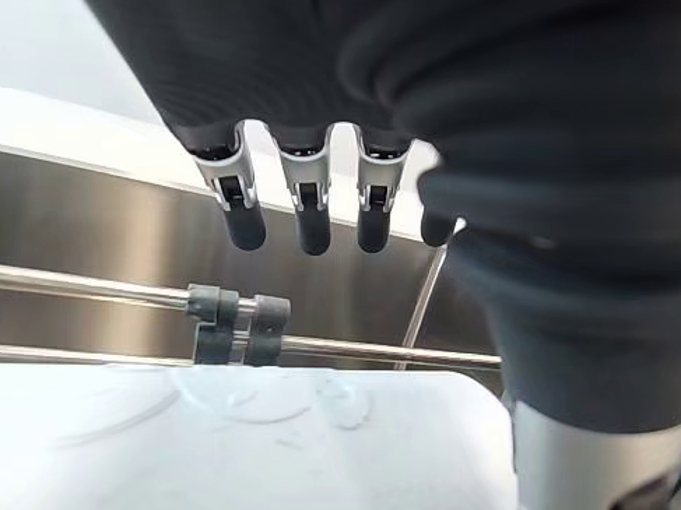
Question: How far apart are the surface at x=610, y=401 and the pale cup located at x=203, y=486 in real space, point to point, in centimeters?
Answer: 10.1 centimeters

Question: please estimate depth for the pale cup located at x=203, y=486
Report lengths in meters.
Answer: 0.111 meters

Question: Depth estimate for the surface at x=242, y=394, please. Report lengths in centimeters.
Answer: 13.9 centimeters

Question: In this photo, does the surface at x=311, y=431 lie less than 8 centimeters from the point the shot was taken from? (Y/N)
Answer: N

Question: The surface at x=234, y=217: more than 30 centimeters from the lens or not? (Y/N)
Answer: N

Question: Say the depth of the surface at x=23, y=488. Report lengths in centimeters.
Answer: 11.1 centimeters

